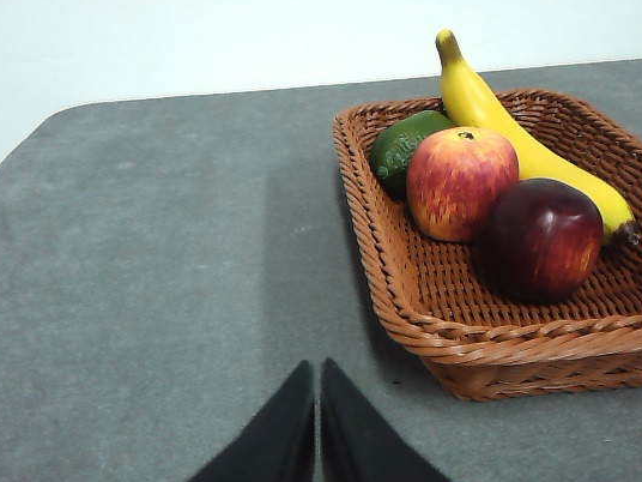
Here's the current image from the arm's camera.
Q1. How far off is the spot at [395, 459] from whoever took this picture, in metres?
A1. The camera is 0.080 m from the spot at [395, 459].

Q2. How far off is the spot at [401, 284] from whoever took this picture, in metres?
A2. The camera is 0.252 m from the spot at [401, 284].

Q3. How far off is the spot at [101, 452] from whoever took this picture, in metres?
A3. The camera is 0.247 m from the spot at [101, 452].

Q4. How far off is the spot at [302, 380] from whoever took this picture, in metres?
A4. The camera is 0.110 m from the spot at [302, 380].

